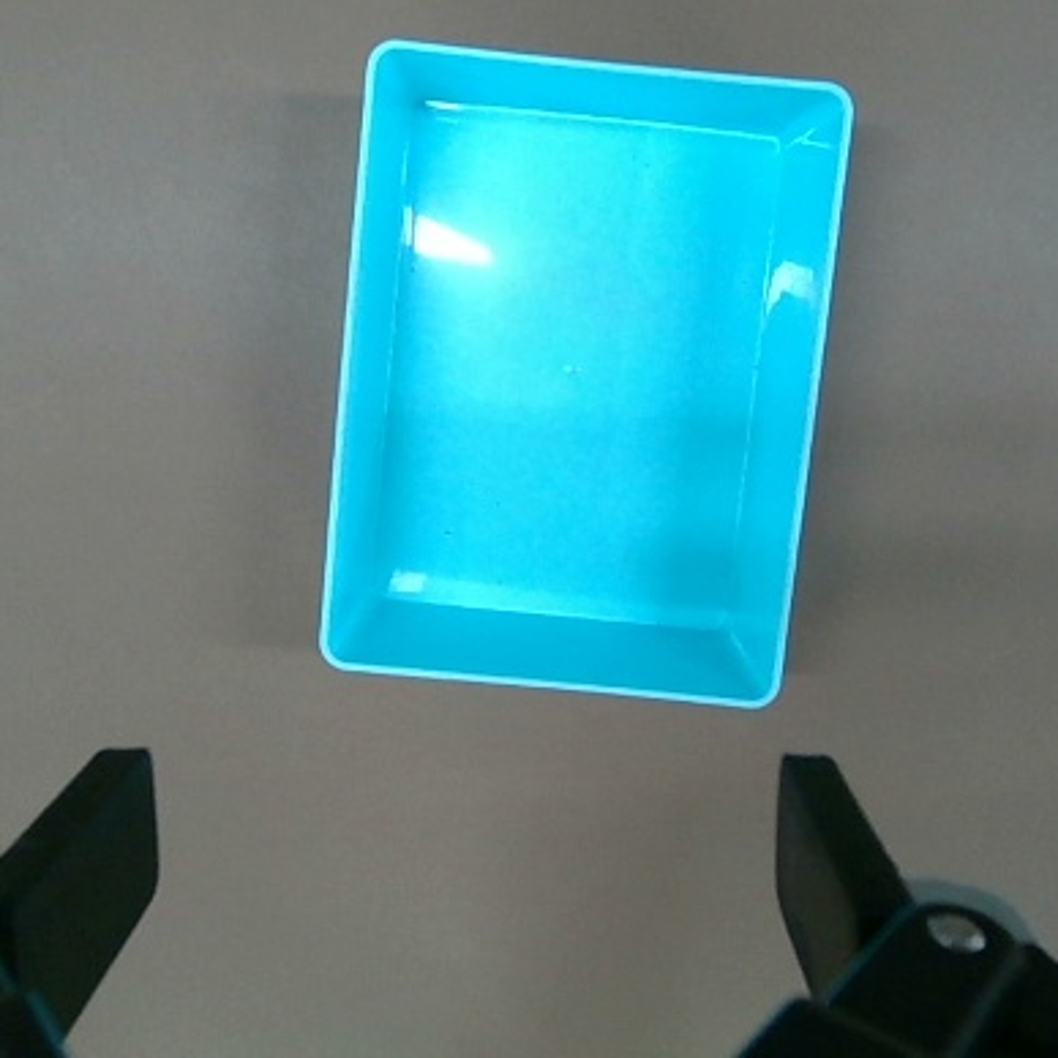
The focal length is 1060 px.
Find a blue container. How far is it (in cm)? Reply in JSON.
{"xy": [593, 268], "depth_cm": 62.9}
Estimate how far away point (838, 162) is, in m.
0.532
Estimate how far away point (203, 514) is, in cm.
64.3
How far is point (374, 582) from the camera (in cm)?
63.5
